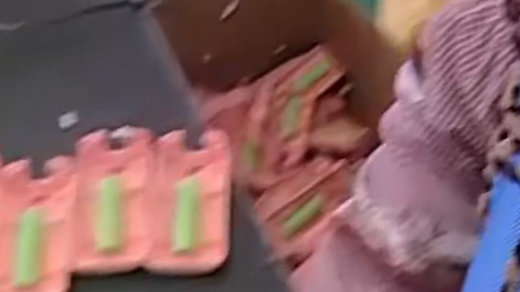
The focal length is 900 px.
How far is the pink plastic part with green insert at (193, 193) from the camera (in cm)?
55.4
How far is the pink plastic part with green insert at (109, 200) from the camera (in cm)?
54.7
